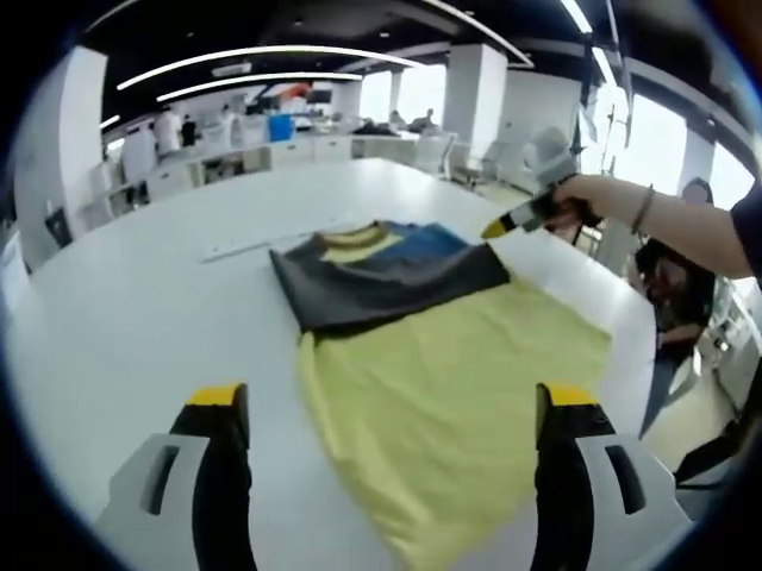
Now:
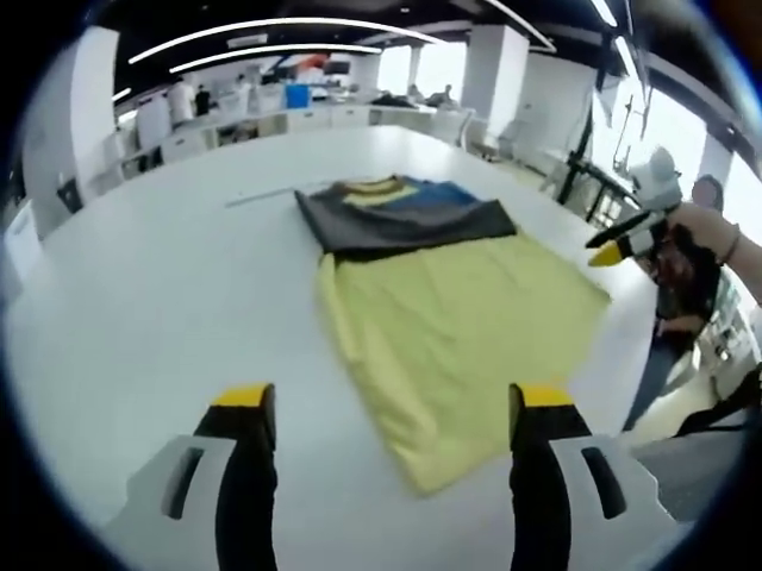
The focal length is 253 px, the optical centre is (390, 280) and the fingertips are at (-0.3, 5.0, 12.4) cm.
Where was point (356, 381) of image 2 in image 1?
[345, 479]
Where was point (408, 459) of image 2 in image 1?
[405, 549]
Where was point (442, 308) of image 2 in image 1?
[434, 387]
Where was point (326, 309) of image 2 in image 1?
[308, 399]
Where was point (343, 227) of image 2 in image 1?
[321, 296]
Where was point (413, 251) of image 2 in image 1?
[399, 319]
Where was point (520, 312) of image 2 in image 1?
[518, 379]
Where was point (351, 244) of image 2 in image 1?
[330, 319]
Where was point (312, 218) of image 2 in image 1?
[288, 284]
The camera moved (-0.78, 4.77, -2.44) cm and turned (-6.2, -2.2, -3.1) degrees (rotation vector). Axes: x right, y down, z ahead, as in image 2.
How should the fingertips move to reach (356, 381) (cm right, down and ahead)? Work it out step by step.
Same point in image 1: (345, 479)
Lens distortion: too large to triangulate
Depth by eye ≈ 17.4 cm
Right of the camera ≈ -2.5 cm
Down from the camera ≈ 7.4 cm
From the fingertips = (right, down, depth) - fingertips = (-2.5, 7.4, 17.4) - (-0.3, 5.0, 12.4) = (-2.2, 2.4, 5.0) cm
Would the fingertips close on that exact spot? no
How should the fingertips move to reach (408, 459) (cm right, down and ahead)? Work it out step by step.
Same point in image 1: (405, 549)
Lens distortion: too large to triangulate
Depth by eye ≈ 13.4 cm
Right of the camera ≈ 1.2 cm
Down from the camera ≈ 11.6 cm
From the fingertips = (right, down, depth) - fingertips = (1.2, 11.6, 13.4) - (-0.3, 5.0, 12.4) = (1.5, 6.6, 1.0) cm
Would the fingertips close on that exact spot? no
